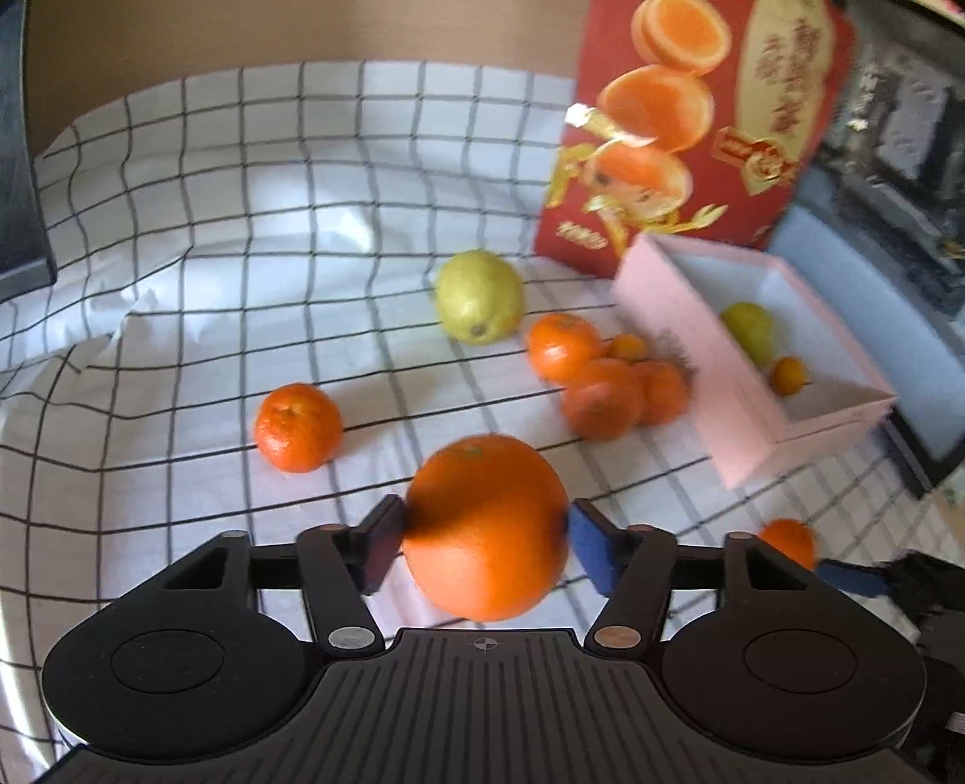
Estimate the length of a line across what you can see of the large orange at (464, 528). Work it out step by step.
Physical size ~ 4.8 cm
Edge pixels: (406, 528), (565, 528)
Apparent size = 565 - 406 = 159 px
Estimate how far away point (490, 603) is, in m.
0.126
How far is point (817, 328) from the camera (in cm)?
34.1
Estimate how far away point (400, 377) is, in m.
0.272
